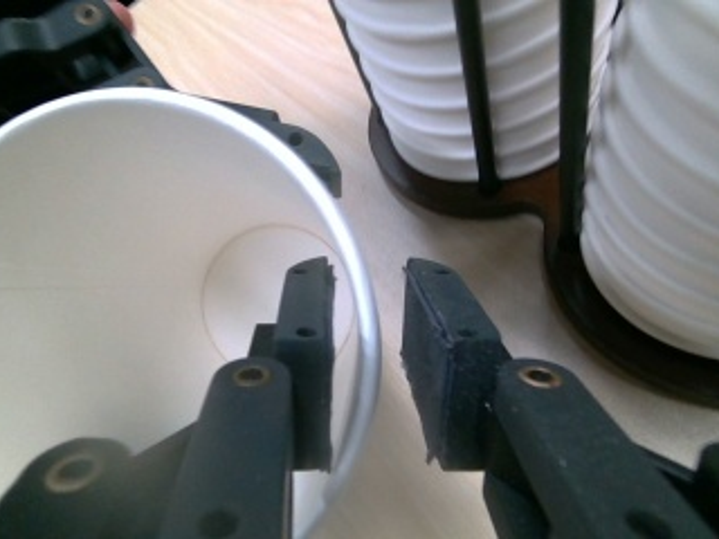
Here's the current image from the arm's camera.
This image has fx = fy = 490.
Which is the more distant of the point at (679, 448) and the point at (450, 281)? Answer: the point at (679, 448)
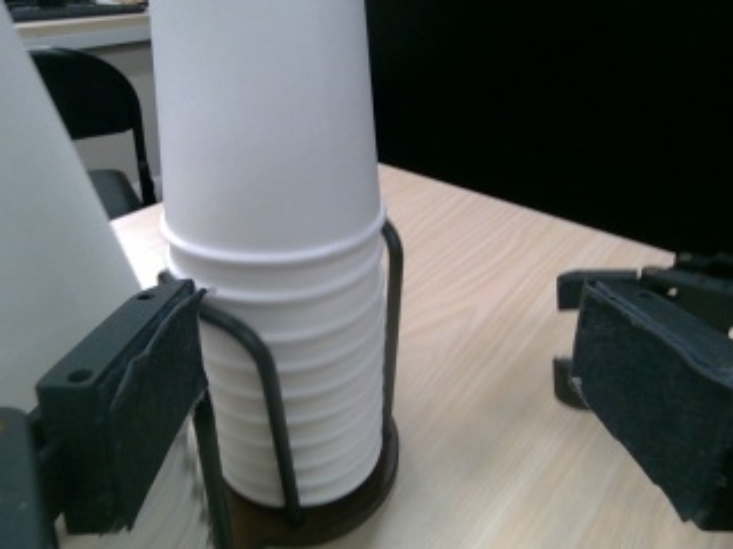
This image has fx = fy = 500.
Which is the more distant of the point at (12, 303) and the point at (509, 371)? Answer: the point at (509, 371)
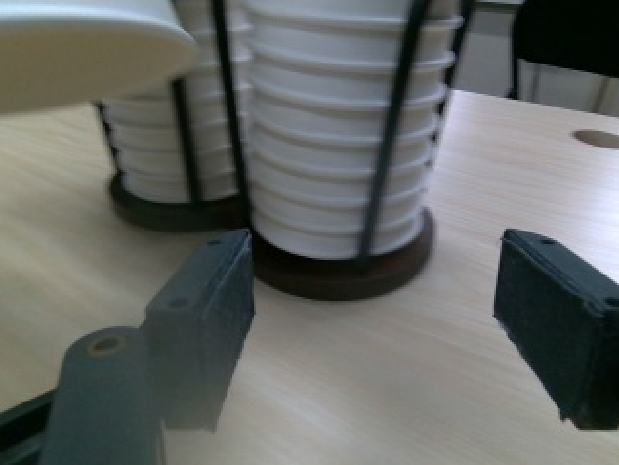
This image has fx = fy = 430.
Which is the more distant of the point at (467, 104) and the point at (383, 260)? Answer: the point at (467, 104)
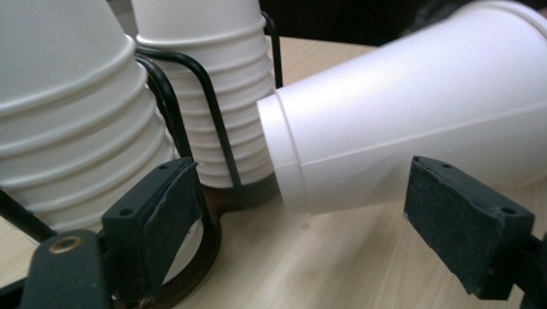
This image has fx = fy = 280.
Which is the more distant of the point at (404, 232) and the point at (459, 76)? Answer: the point at (404, 232)
